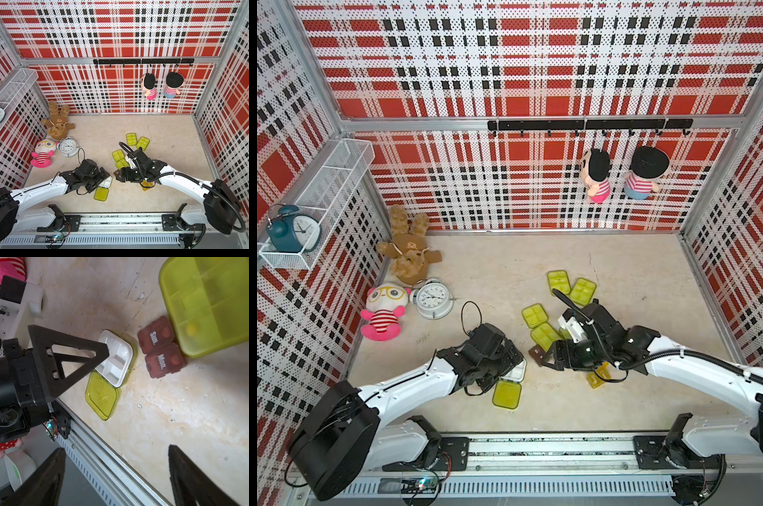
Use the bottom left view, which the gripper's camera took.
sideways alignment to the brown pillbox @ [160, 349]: right by 4.9 cm
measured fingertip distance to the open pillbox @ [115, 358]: 15.0 cm
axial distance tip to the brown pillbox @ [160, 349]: 8.9 cm
